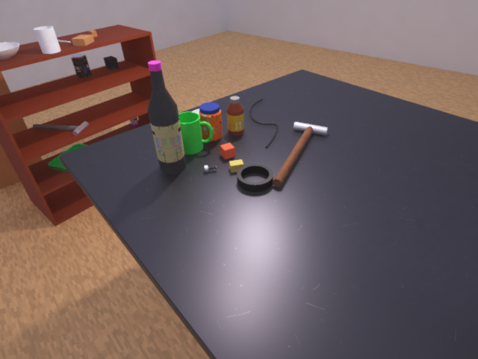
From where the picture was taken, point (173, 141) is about 866 millimeters away.
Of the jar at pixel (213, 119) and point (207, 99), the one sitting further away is point (207, 99).
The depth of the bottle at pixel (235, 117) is 1049 millimeters.
